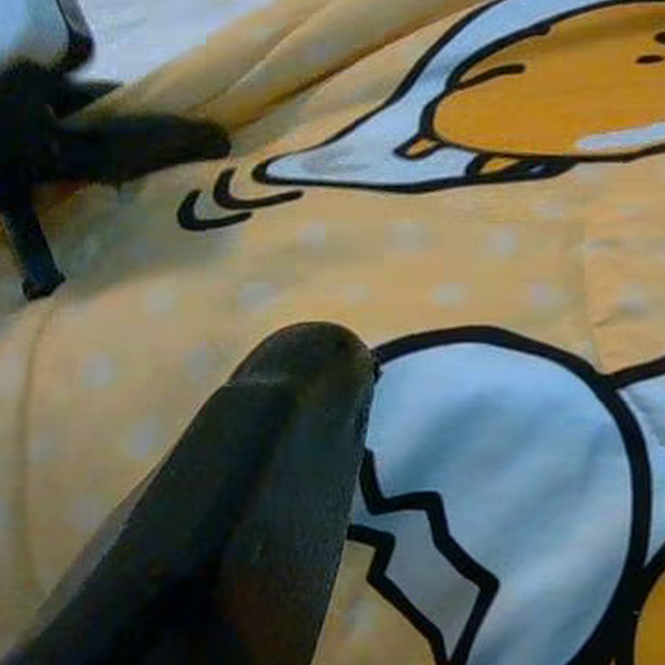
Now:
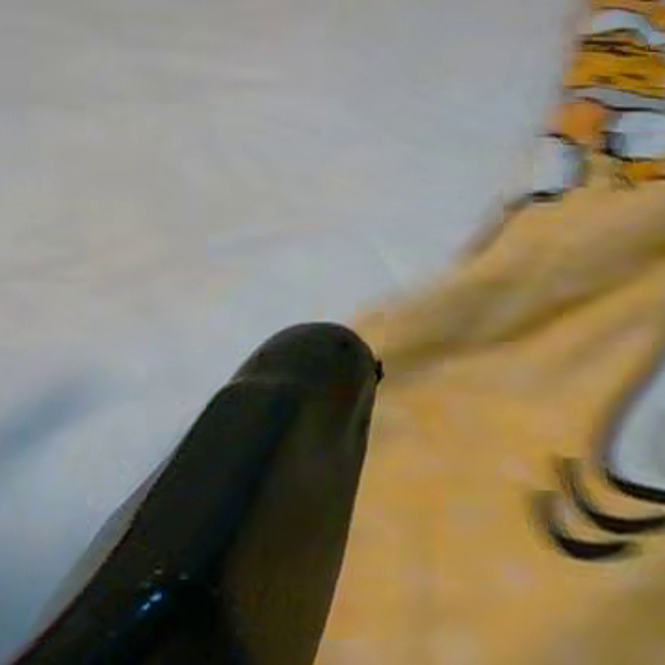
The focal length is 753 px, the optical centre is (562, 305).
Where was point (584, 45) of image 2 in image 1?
out of view
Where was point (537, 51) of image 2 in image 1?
out of view
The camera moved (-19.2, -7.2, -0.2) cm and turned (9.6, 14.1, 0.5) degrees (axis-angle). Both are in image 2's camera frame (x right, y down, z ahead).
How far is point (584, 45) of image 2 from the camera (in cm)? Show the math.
In image 1: out of view, so can't triangulate
Depth by eye ≈ 63.8 cm
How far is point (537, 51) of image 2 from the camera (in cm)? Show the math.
In image 1: out of view, so can't triangulate
Depth by eye ≈ 74.0 cm
